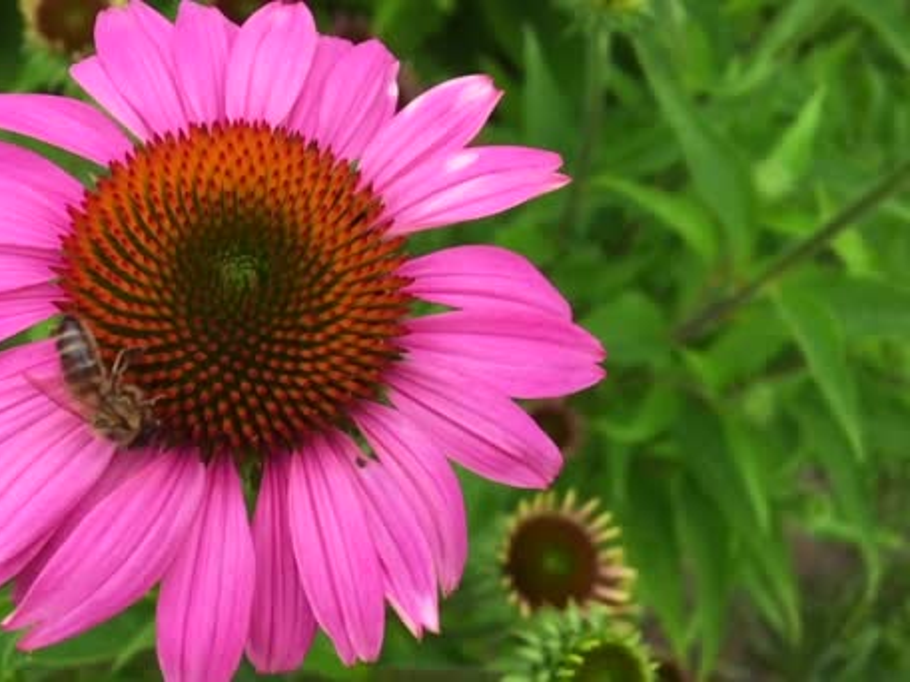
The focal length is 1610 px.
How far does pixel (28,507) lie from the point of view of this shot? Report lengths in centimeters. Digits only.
15.5
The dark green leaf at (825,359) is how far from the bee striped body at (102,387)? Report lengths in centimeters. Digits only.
10.5
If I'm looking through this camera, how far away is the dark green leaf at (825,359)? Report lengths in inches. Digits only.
8.3
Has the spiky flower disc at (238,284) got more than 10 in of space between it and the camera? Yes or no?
No
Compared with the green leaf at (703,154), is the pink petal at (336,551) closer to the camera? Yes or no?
Yes
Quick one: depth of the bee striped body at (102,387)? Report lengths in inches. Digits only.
6.0
